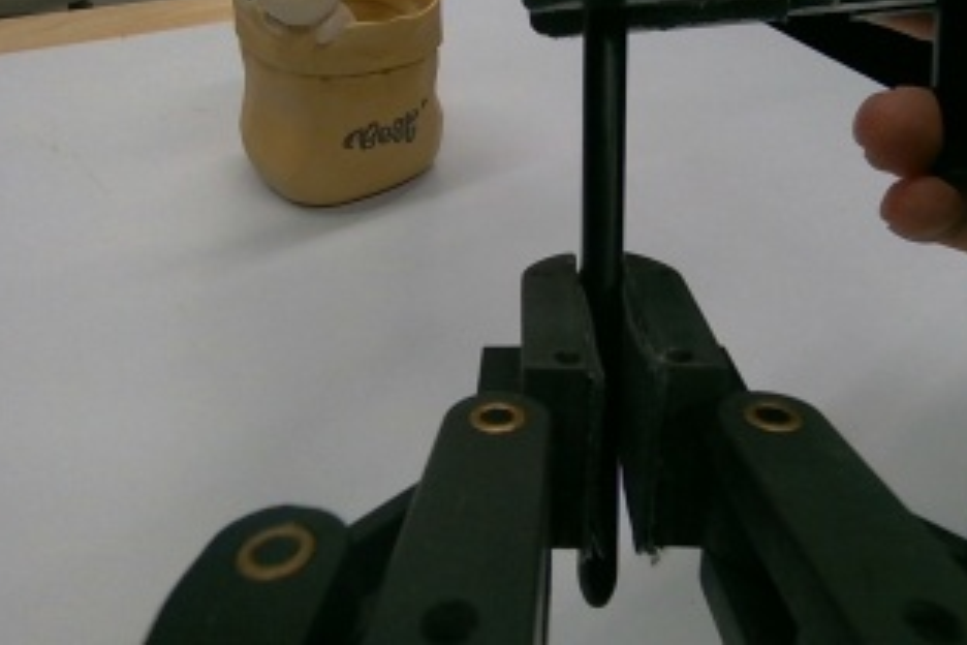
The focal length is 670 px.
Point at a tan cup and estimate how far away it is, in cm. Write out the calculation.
Location: (342, 119)
Edge pixels: (246, 86), (435, 75)
Apparent size = sqrt((435 - 246)^2 + (86 - 75)^2) = 189 px
Real size: about 7.2 cm
Depth = focal length * real size / apparent size = 670 * 7.2 / 189 = 25.5 cm
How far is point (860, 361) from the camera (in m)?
0.252
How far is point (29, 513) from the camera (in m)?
0.175
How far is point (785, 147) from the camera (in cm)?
36.3
